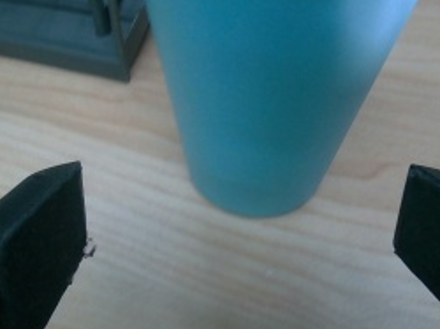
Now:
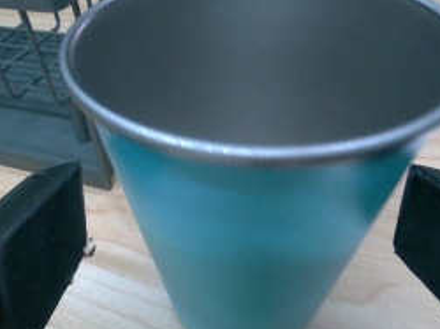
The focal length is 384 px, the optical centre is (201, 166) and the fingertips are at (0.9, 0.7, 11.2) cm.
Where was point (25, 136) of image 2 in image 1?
[46, 30]
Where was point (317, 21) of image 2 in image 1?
out of view
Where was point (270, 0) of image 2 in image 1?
out of view
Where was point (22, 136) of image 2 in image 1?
[42, 30]
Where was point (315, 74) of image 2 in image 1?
out of view
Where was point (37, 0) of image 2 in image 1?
out of view
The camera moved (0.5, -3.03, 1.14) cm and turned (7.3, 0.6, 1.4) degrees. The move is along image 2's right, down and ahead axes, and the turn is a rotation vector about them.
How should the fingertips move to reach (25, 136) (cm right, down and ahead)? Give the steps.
In image 1: (46, 30)
Lens distortion: small
Corrected for the turn = (46, 30) rotated by (-7.3, -0.6, -1.4) degrees = (44, 86)
Shift in y = 86 − 136 = -50 px
Pixels from centre = 86 − 166 = -80 px
Depth = (focal length × move down − pixels from centre × move ahead) ÷ shift = (384 × (-3.03) − (-80) × 1.14) ÷ (-50) = (-1163.52 − (-91.2)) ÷ (-50) = -1072.32 ÷ (-50) = 21.4 cm
Right of the camera = (x − centre x) × depth ÷ focal length = (25 − 201) × 21.4 ÷ 384 = -9.8 cm
Down from the camera = (y − centre y) × depth ÷ focal length = (136 − 166) × 21.4 ÷ 384 = -1.7 cm
Offset = (right, down, depth) − fingertips = (-9.8, -1.7, 21.4) − (0.9, 0.7, 11.2) = (-10.7, -2.4, 10.2) cm
Between the fingers? no
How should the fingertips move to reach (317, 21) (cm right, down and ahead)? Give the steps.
In image 1: out of view, so can't triangulate
Estimated depth ≈ 11.7 cm
Right of the camera = (x − centre x) × depth ÷ focal length = (317 − 201) × 11.7 ÷ 384 = 3.5 cm
Down from the camera = (y − centre y) × depth ÷ focal length = (21 − 166) × 11.7 ÷ 384 = -4.4 cm
Offset = (right, down, depth) − fingertips = (3.5, -4.4, 11.7) − (0.9, 0.7, 11.2) = (2.6, -5.1, 0.5) cm
Between the fingers? no
